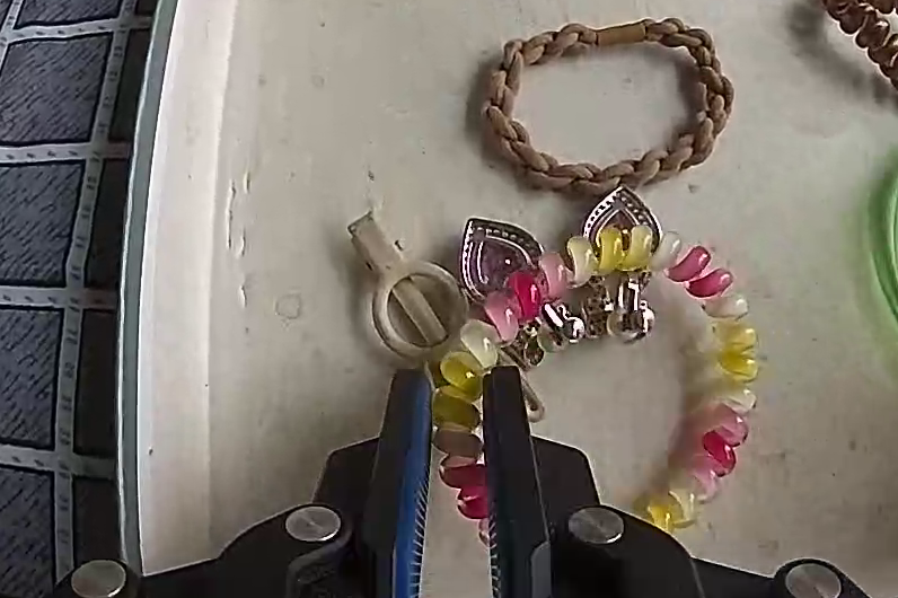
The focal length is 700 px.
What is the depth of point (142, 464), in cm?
10.6
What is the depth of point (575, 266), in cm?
14.1
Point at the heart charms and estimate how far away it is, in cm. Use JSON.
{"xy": [502, 254], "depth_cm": 14.5}
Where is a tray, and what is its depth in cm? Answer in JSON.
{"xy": [195, 73], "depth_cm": 14.9}
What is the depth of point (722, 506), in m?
0.132
